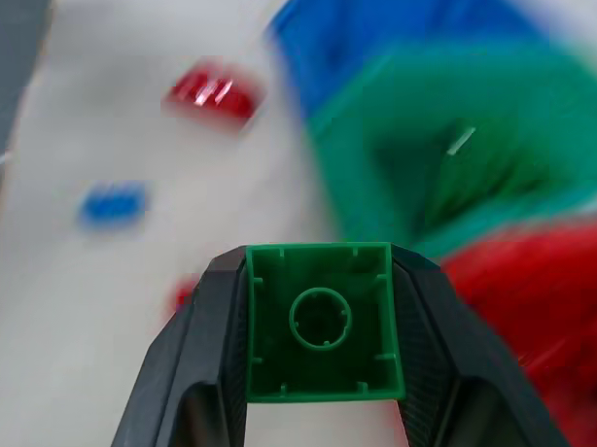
depth to the green block at column 320, row 322: 8.7 centimeters
straight-line distance the surface at column 154, row 121 to the green block at column 320, row 322: 21.9 centimeters
farther one between the surface at column 492, row 191 and the surface at column 296, row 292: The surface at column 492, row 191
